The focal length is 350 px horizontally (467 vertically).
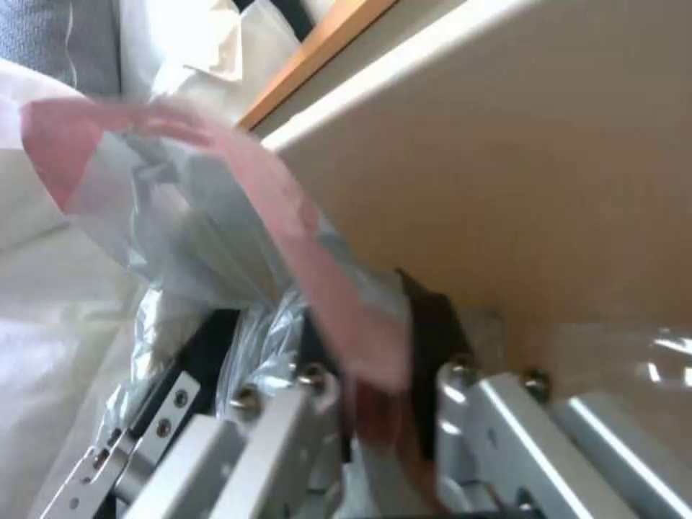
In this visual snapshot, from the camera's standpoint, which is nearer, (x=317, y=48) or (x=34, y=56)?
(x=317, y=48)

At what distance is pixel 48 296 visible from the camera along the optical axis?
33.1 centimetres

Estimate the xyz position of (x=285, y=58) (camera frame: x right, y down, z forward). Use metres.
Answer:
(-0.110, -0.273, 0.626)

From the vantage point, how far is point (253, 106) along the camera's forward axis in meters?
0.398

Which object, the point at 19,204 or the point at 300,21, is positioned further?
the point at 300,21

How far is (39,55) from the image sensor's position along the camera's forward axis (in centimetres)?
46.3

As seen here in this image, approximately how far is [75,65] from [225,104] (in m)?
0.211

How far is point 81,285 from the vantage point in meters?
0.344

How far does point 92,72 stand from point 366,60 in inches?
18.14

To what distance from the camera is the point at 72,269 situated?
0.339 m

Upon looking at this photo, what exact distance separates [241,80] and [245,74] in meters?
0.011

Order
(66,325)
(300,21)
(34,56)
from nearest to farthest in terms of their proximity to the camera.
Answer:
(66,325)
(34,56)
(300,21)

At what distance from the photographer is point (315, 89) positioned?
14.13 inches

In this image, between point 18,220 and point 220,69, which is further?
point 220,69

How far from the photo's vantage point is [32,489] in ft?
1.036

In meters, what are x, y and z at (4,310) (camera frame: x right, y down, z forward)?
(-0.311, 0.034, 0.314)

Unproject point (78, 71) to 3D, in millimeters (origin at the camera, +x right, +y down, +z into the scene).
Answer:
(-390, -206, 502)

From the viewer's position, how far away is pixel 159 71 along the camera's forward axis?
55.3 centimetres

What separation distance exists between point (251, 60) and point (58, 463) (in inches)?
18.20

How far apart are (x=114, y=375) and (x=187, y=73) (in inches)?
13.07

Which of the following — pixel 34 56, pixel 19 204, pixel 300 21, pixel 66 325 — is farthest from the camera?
pixel 300 21

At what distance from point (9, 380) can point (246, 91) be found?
395mm

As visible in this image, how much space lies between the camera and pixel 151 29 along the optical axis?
0.556 m
